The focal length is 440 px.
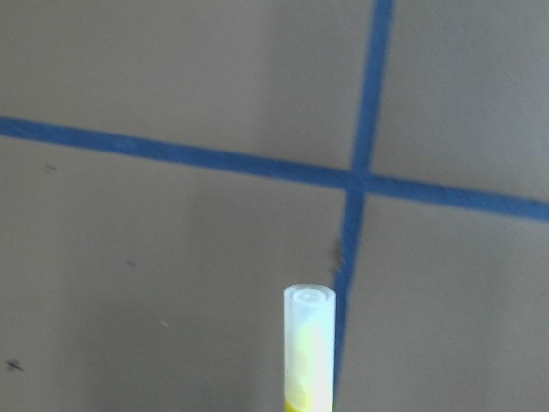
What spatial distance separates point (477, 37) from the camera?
0.22 metres

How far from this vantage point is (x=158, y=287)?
8.92 inches

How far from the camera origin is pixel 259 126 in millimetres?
223

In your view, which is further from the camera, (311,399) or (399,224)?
(399,224)

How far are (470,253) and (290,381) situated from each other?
0.435ft

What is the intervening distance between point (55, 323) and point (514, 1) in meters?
0.28

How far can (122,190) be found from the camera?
226mm

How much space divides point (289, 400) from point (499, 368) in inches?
5.66

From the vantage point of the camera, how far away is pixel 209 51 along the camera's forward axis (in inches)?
8.77

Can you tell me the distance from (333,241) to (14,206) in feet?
0.55

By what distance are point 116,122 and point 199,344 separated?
0.402ft

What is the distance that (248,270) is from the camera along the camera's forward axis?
22.5 centimetres

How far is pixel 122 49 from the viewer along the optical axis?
224mm

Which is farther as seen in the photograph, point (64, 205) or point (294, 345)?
point (64, 205)

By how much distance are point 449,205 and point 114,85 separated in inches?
7.14

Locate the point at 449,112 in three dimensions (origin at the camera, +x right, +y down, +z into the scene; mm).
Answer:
(87, -47, 220)

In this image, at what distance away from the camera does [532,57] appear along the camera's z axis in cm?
21.8

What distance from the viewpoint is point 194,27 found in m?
0.22

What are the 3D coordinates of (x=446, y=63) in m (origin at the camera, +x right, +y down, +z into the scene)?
(0.085, -0.071, 0.220)

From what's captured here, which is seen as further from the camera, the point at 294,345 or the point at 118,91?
the point at 118,91

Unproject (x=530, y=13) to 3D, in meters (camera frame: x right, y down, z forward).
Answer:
(0.126, -0.095, 0.217)
